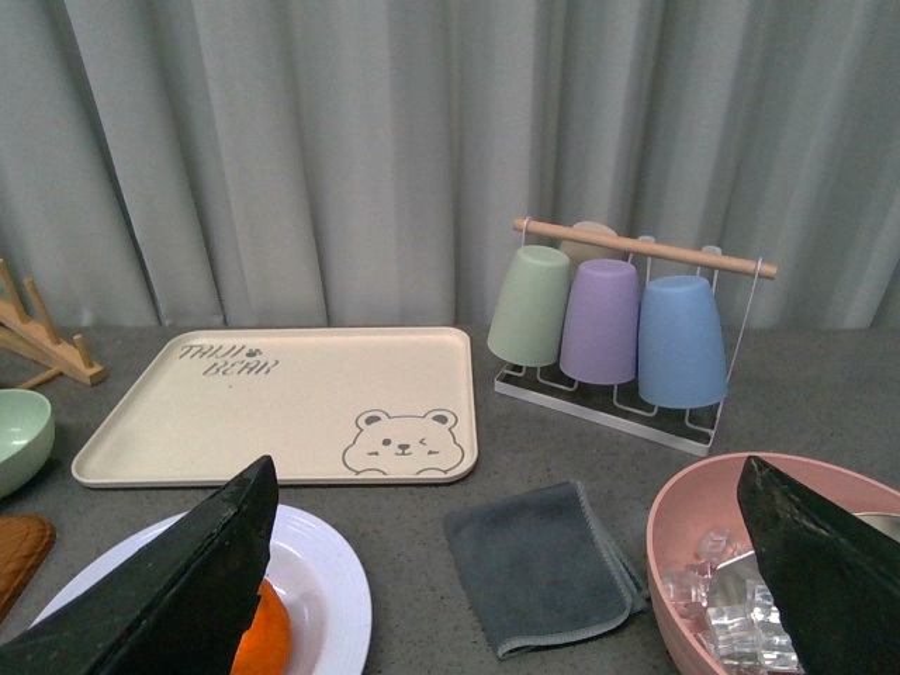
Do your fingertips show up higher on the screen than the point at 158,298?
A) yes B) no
B) no
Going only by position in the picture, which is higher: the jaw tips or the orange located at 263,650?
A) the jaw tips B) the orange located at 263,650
A) the jaw tips
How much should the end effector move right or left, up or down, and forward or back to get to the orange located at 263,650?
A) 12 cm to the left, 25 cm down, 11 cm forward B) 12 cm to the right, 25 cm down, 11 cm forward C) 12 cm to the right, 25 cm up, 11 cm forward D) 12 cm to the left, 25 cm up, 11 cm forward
A) 12 cm to the left, 25 cm down, 11 cm forward
